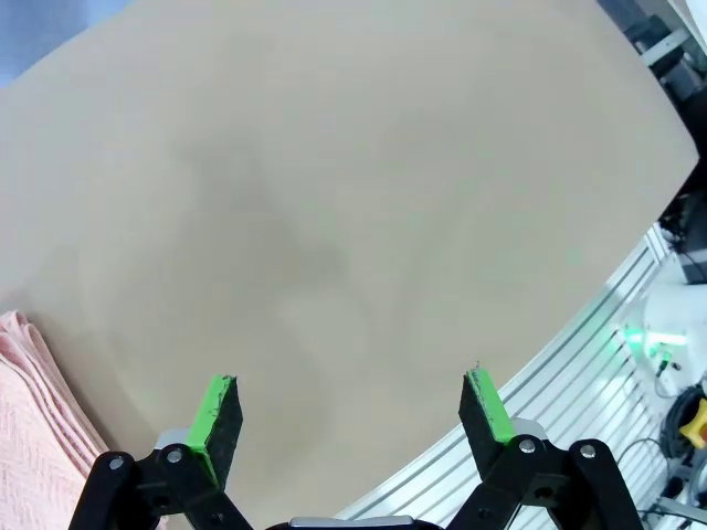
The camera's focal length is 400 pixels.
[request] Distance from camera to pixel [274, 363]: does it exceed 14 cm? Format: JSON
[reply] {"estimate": true}
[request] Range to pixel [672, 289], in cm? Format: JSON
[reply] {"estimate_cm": 56.0}
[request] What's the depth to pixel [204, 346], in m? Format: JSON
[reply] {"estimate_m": 0.328}
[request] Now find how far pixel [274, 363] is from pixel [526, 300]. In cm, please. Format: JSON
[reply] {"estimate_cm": 25.8}
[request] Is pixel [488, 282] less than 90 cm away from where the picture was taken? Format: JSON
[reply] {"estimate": true}
